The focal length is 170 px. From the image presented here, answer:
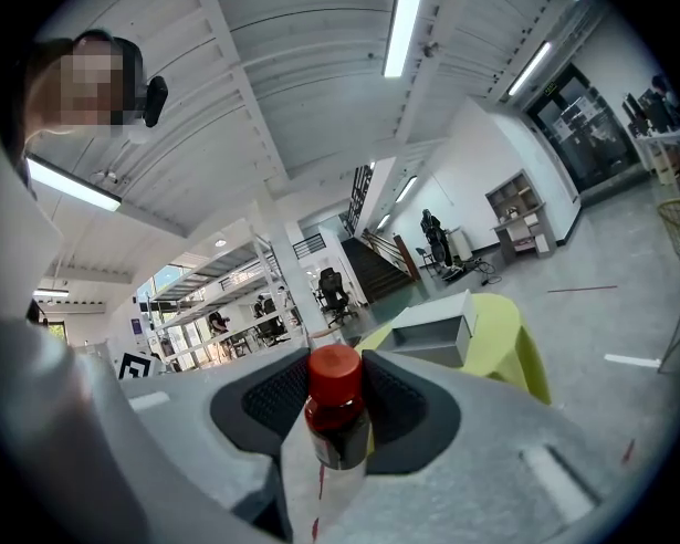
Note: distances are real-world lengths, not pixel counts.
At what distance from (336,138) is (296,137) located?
0.620m

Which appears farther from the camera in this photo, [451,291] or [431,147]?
[431,147]

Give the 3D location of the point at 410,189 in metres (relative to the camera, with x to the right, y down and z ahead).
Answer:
(2.128, -2.465, 4.495)

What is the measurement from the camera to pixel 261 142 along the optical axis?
1.604m

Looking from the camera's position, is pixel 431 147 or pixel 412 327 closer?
pixel 412 327

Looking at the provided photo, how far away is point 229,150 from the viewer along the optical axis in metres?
1.487

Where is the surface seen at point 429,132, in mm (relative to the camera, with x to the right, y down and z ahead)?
(1766, -2734, 2463)

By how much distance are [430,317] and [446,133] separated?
4057mm

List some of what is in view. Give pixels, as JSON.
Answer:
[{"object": "small bottle", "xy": [337, 421]}]

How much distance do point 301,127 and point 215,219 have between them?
190.4 cm

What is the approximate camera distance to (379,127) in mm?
2086

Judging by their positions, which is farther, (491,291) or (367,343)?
(491,291)

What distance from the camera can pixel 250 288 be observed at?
1.933 m

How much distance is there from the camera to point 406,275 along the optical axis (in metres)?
4.420

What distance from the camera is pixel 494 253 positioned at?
2395 millimetres

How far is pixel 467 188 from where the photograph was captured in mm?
2770

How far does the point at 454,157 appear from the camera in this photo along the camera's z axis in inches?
103.80

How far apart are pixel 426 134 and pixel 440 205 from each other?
5.985 feet
